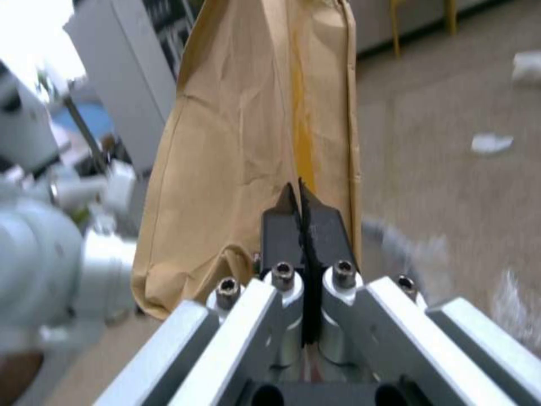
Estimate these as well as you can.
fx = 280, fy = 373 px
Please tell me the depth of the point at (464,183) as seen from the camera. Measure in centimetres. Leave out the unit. 85.2
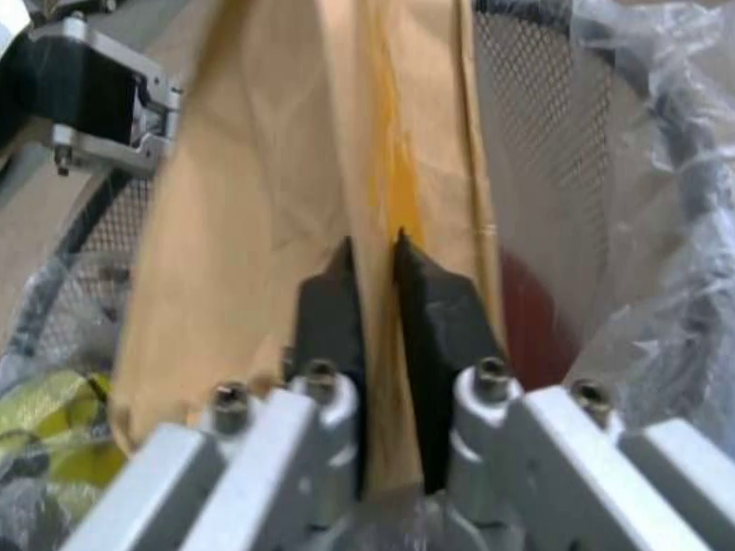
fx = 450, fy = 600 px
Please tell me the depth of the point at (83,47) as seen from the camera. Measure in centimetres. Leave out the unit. 16.2
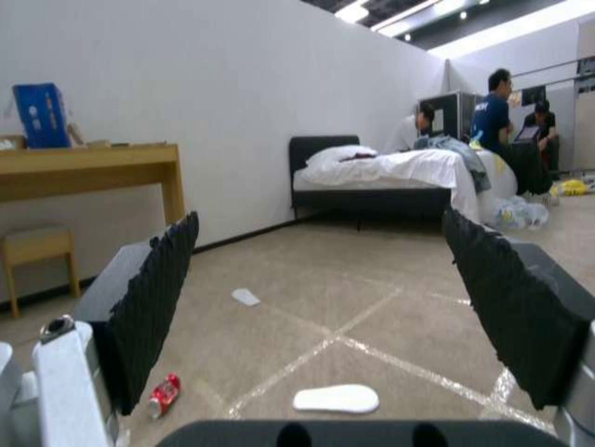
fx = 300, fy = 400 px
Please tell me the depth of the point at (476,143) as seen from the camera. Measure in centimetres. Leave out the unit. 315.5
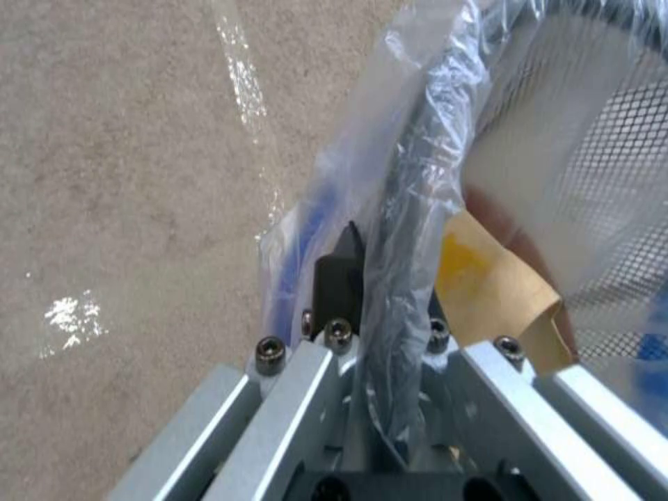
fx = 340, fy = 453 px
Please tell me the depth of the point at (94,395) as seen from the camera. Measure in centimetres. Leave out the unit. 35.8
